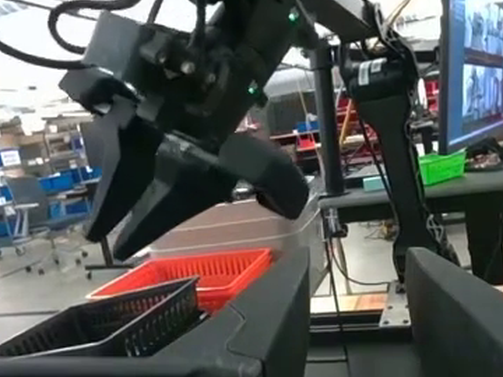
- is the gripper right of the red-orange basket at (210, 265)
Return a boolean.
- True
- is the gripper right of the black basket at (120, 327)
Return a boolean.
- True
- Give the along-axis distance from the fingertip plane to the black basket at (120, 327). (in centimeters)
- 24.3 cm.
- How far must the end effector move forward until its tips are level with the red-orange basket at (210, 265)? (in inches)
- 13.6 in.
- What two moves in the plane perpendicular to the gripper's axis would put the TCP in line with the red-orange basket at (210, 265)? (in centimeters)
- Left 13.2 cm; down 19.9 cm.
